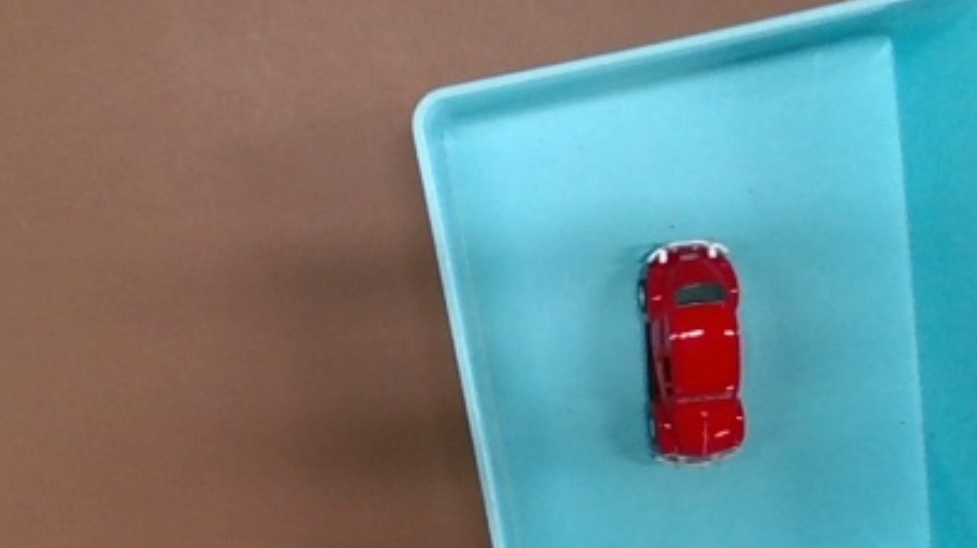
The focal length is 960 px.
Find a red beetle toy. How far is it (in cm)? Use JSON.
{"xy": [695, 355], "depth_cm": 46.4}
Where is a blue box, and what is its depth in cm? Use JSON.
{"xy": [755, 534], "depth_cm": 52.0}
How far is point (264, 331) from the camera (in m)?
0.52
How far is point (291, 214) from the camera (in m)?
0.50
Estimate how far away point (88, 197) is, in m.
0.51
